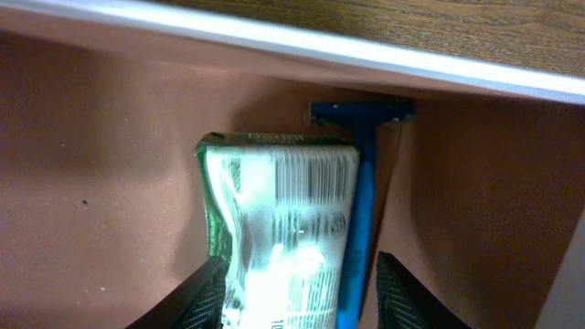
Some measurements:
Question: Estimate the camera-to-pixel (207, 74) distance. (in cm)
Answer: Pixel (207, 74) appears at a camera distance of 11.7 cm.

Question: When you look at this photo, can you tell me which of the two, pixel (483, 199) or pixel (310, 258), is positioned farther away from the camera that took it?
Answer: Of pixel (483, 199) and pixel (310, 258), the one sitting further away is pixel (310, 258).

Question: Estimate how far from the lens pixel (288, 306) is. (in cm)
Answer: Measured from the camera, pixel (288, 306) is 11.2 cm away.

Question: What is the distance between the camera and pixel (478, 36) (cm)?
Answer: Relative to the camera, pixel (478, 36) sits at a depth of 12.6 cm.

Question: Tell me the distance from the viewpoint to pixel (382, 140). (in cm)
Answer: Looking through the camera, pixel (382, 140) is about 13.0 cm away.

